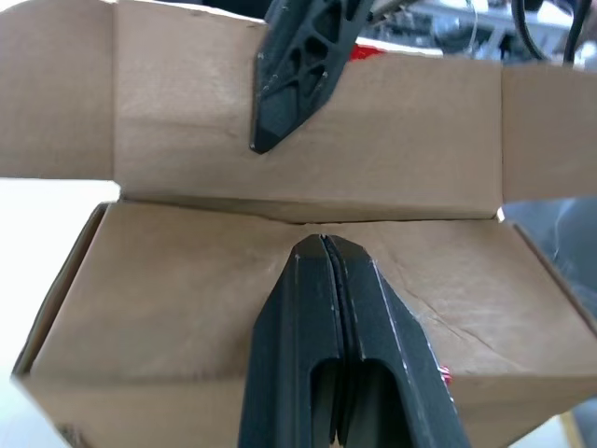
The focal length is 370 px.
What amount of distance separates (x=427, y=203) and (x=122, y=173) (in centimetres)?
9.9

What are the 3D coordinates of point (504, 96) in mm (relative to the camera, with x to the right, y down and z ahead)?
(76, -47, 134)

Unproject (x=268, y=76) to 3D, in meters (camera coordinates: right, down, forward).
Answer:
(-0.009, -0.045, 0.110)

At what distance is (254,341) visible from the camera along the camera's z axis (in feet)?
0.206

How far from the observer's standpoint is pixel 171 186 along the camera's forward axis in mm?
111

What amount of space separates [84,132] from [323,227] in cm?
7.8

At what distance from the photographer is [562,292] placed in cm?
11.2

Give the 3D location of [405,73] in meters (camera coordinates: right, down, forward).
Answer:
(0.037, -0.052, 0.125)

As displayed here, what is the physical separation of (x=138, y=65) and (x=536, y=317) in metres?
0.136

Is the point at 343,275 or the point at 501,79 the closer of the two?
the point at 343,275

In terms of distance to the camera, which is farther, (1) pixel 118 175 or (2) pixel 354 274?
(1) pixel 118 175

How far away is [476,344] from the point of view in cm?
9.3

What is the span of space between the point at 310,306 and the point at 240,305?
33mm

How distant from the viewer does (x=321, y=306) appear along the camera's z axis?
0.206ft

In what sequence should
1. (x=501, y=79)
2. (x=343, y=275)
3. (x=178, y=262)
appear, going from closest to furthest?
(x=343, y=275), (x=178, y=262), (x=501, y=79)

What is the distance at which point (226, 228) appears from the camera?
0.358ft

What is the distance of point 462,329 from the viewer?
0.097 m

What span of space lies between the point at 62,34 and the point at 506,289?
0.489 ft

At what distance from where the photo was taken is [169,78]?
0.359ft

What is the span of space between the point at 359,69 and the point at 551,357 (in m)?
0.101

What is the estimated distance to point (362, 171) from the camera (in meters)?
0.122

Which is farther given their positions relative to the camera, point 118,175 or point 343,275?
point 118,175

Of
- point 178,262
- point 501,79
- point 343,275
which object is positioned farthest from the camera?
point 501,79
